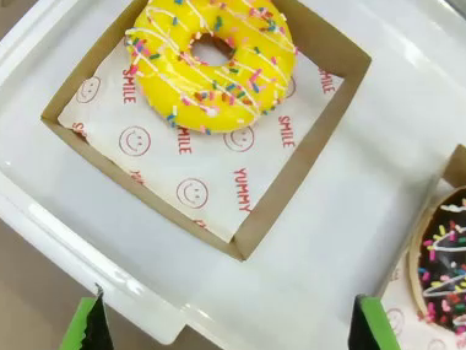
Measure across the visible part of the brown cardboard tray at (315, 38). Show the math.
True size ≈ 13.4 cm
Edges: (111, 24), (311, 165)
Apparent size = √((311 - 111)² + (165 - 24)²) = 245 px
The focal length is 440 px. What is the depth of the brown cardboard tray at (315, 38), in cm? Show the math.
Depth = focal length × true size / apparent size = 440 × 13.4 / 245 = 24.1 cm
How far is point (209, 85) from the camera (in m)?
0.224
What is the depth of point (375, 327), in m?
0.121
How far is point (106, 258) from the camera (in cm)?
21.8
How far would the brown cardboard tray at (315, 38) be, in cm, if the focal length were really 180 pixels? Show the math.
Depth = focal length × true size / apparent size = 180 × 13.4 / 245 = 9.8 cm
